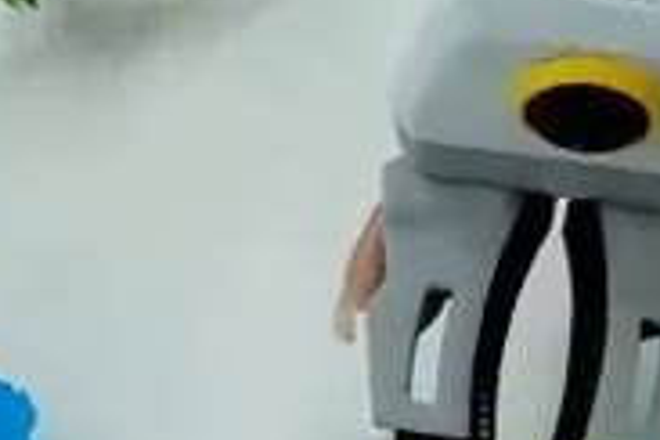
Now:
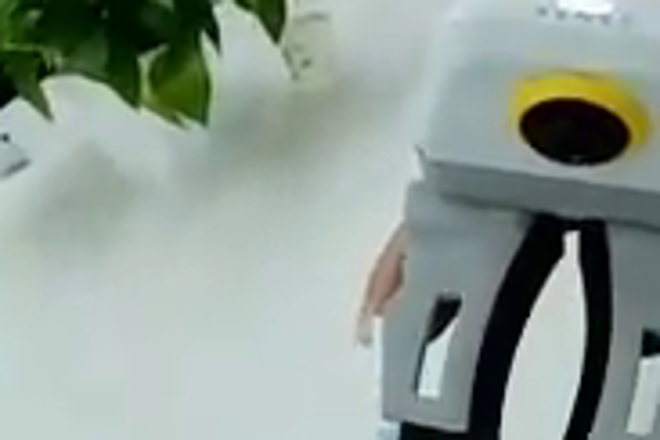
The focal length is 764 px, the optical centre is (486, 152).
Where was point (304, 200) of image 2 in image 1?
[104, 91]
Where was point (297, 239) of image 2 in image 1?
[80, 125]
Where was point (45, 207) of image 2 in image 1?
out of view
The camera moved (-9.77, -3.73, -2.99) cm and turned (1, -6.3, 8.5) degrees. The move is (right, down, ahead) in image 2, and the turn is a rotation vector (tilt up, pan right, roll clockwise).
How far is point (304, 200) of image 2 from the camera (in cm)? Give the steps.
Same point in image 1: (104, 91)
Lens distortion: too large to triangulate
Estimated depth: about 62.6 cm
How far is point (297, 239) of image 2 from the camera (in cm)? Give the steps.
Same point in image 1: (80, 125)
Lens distortion: too large to triangulate
Estimated depth: about 56.8 cm
